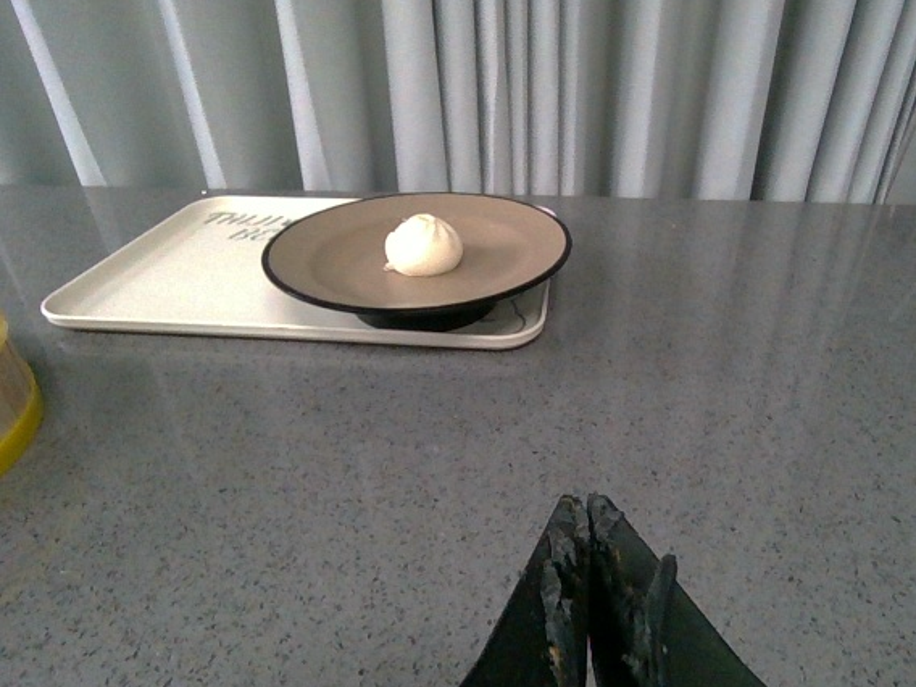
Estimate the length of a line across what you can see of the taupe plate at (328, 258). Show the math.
Actual size ≈ 21.1 cm
Opposite edges: (263, 261), (565, 261)
Size in the image = 565 - 263 = 302 px
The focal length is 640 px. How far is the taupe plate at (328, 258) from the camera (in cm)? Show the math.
Depth = focal length · actual size / size in the image = 640 · 21.1 / 302 = 44.7 cm
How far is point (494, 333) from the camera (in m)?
0.460
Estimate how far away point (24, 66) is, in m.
0.716
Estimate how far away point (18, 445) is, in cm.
35.2
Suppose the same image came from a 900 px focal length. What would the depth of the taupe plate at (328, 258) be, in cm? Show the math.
Depth = focal length · actual size / size in the image = 900 · 21.1 / 302 = 62.9 cm
